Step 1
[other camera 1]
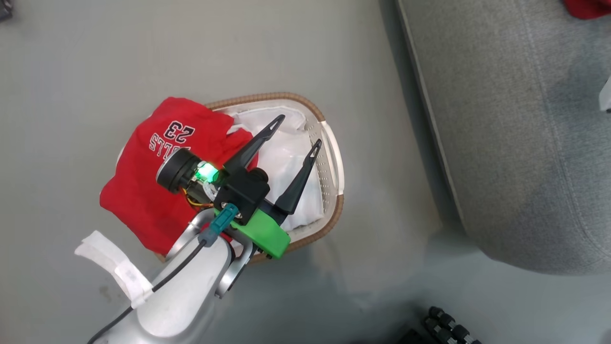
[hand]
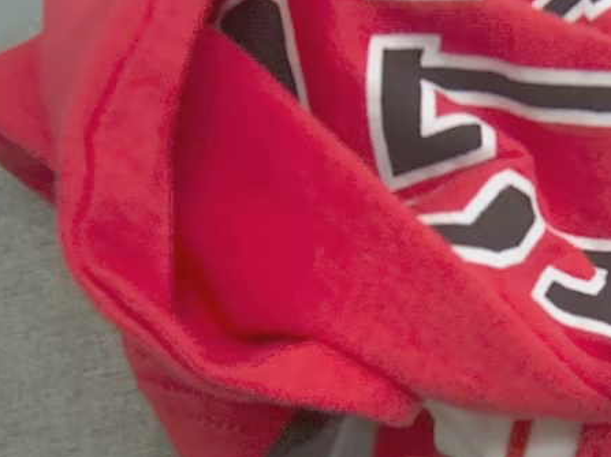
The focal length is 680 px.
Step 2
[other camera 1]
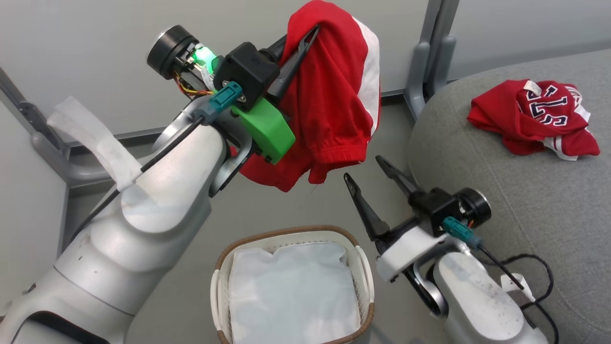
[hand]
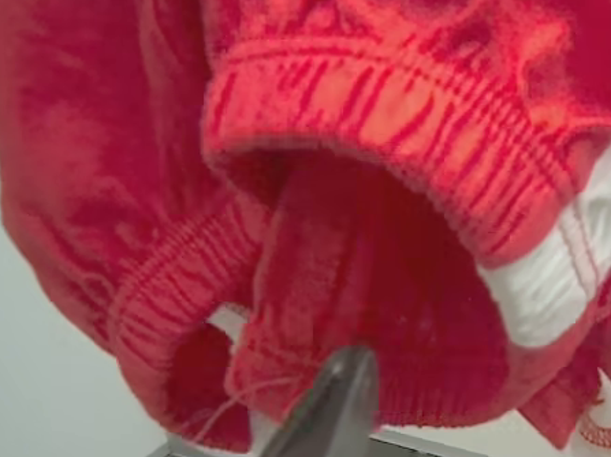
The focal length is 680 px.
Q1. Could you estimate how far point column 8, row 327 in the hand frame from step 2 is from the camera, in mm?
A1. Maybe 717 millimetres.

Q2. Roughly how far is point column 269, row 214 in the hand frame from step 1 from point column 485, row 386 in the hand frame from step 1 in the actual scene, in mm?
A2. Roughly 40 millimetres.

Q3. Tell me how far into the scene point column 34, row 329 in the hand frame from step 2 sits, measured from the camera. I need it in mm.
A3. I'd estimate 740 millimetres.

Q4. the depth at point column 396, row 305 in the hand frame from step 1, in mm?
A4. It's about 95 millimetres away.

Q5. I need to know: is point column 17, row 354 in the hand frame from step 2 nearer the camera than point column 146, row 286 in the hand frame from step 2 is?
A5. No

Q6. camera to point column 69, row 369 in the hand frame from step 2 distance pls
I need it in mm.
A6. Looks like 775 millimetres.

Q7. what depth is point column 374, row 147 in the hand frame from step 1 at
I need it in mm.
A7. It's roughly 106 millimetres from the lens.

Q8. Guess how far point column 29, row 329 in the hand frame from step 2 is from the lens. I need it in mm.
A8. I'd say 735 millimetres.

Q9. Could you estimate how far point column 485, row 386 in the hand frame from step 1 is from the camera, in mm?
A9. 94 millimetres or so.

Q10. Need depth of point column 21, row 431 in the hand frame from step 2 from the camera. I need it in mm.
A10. I'd estimate 740 millimetres.

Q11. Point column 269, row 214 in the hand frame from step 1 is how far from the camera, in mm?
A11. Depth: 103 millimetres.

